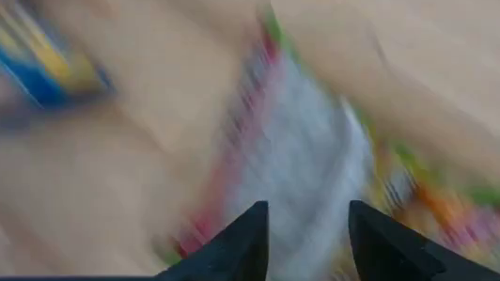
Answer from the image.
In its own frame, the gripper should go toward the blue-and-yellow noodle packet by 0.240 m to the left and 0.029 m up.
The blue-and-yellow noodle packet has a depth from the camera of 0.279 m.
